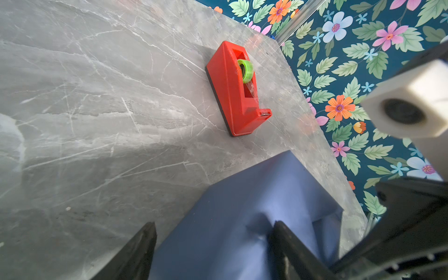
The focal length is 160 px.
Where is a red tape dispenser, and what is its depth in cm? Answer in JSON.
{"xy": [236, 89], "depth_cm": 27.5}
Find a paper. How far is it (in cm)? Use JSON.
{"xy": [242, 218], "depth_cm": 9.6}
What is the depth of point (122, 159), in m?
0.183
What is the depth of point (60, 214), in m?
0.139
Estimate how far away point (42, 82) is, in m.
0.166
